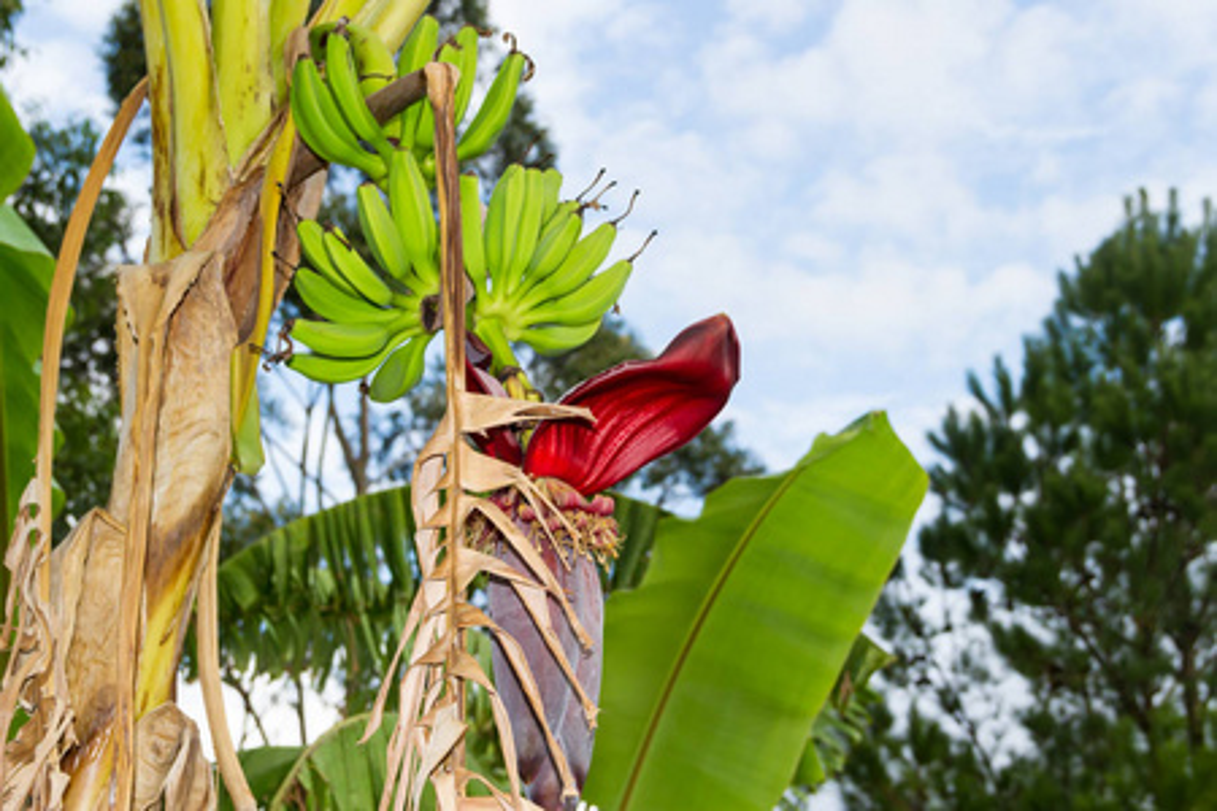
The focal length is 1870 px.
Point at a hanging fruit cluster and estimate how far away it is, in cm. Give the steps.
Location: (404, 231)
Opposite edges: (325, 25), (512, 363)
Span in the image = √((512 - 325)² + (363 - 25)²) = 386 px
Physical span ≈ 34.3 cm
Depth = focal length × physical span / span in the image = 1870 × 34.3 / 386 = 166.2 cm
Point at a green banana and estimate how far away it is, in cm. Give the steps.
Location: (415, 214)
Opposite edges: (398, 150), (431, 290)
Span in the image = √((431 - 398)² + (290 - 150)²) = 144 px
Physical span ≈ 12.5 cm
Depth = focal length × physical span / span in the image = 1870 × 12.5 / 144 = 162.3 cm
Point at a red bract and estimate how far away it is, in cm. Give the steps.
Location: (634, 412)
Opposite edges: (526, 469), (736, 355)
Span in the image = √((736 - 526)² + (469 - 355)²) = 239 px
Physical span ≈ 18.9 cm
Depth = focal length × physical span / span in the image = 1870 × 18.9 / 239 = 147.9 cm
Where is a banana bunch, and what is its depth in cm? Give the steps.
Location: (369, 293)
Opposite edges: (350, 379), (404, 152)
Span in the image = √((404 - 350)² + (379 - 152)²) = 233 px
Physical span ≈ 20.7 cm
Depth = focal length × physical span / span in the image = 1870 × 20.7 / 233 = 166.1 cm
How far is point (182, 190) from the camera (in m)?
1.604
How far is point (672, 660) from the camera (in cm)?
228.2
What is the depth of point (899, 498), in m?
2.243
